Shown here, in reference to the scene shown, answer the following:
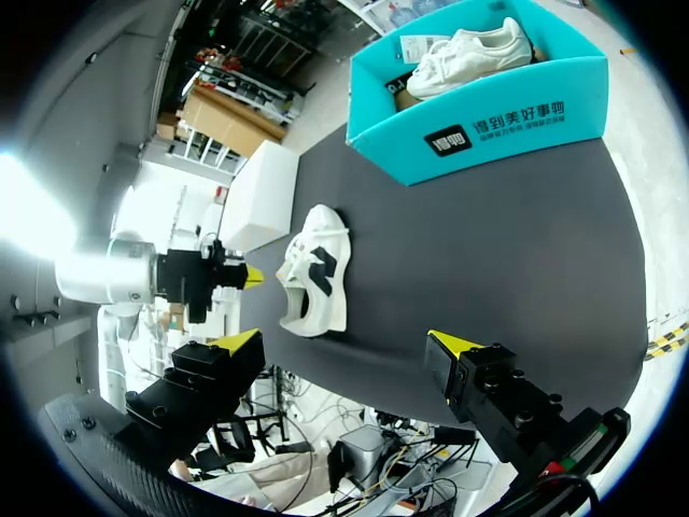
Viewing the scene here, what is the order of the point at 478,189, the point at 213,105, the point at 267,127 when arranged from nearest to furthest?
the point at 478,189, the point at 213,105, the point at 267,127

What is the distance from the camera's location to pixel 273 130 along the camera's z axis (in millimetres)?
3012

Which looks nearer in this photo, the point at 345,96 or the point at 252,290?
the point at 252,290

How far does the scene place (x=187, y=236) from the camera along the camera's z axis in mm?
3423

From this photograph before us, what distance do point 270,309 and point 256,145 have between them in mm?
3332

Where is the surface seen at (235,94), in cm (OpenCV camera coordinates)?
(-159.1, -229.2, 238.7)

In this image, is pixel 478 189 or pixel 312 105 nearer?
pixel 478 189

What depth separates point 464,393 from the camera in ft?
0.20

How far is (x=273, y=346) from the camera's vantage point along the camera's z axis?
2.089 feet

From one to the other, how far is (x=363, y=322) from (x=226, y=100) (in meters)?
3.53

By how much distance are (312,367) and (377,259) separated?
0.30 metres

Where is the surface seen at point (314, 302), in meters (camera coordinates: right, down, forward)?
(-0.059, 0.090, 0.419)

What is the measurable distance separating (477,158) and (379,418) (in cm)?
118.5

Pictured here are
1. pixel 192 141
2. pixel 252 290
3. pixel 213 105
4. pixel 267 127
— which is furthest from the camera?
pixel 192 141

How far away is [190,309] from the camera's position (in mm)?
261

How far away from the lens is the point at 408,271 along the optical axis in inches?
14.54

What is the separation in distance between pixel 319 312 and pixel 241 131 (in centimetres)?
347.4

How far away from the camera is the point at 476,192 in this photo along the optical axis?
30.2 cm

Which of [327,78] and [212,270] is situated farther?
[327,78]

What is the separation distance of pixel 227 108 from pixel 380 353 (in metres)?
3.62

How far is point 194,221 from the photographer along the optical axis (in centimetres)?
393.7

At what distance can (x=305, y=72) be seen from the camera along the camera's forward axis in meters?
3.38

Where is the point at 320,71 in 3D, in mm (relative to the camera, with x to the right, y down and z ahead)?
(-433, -3045, 2894)
